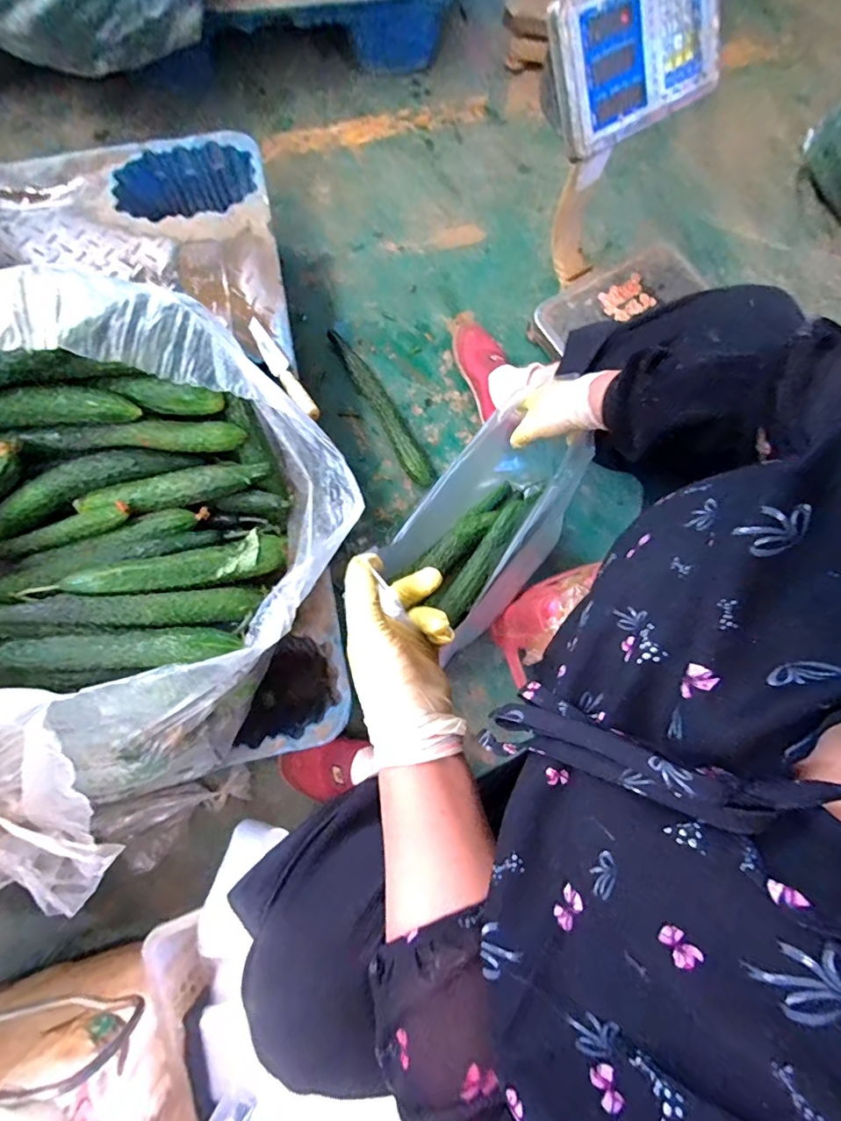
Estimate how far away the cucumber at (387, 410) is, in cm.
86.4
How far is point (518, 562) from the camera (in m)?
0.71
